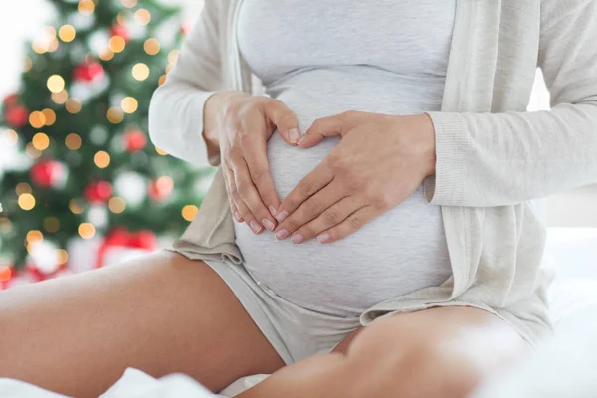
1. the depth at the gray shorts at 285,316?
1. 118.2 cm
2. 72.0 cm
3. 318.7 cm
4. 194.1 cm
1. 118.2 cm
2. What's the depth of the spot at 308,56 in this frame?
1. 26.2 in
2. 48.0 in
2. 48.0 in
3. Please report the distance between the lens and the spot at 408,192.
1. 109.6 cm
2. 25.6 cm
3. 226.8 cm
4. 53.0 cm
1. 109.6 cm
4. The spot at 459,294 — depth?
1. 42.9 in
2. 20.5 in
1. 42.9 in
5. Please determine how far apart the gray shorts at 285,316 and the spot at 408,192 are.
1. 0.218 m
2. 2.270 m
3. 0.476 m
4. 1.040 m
1. 0.218 m
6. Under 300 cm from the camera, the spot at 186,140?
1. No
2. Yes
2. Yes
